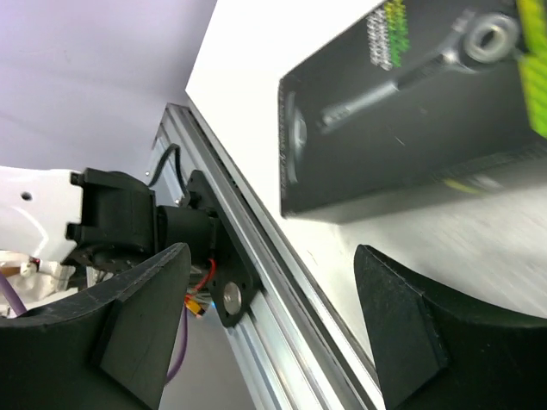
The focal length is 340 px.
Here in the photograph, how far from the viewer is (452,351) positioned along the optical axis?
0.065 metres

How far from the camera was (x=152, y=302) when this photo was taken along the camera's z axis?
10.5 cm

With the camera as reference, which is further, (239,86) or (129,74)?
(129,74)

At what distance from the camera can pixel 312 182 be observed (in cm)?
19.1

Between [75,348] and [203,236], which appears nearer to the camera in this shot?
[75,348]

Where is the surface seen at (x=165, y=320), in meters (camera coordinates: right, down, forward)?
(-0.038, 0.041, 0.118)

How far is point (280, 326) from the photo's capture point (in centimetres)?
28.0

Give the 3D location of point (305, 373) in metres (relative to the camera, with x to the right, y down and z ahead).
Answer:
(0.024, 0.125, 0.251)

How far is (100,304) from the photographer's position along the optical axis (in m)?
0.080

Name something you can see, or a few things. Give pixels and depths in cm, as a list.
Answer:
- black pack (403, 111): 15.0 cm

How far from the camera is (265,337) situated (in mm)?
293

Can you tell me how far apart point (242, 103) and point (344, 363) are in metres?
0.276

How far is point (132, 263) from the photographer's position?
29.0 cm

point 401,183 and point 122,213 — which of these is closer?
point 401,183

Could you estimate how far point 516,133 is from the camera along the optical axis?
114mm

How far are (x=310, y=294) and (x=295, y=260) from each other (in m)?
0.030

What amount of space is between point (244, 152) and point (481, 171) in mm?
262

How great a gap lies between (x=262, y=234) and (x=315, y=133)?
14.5cm
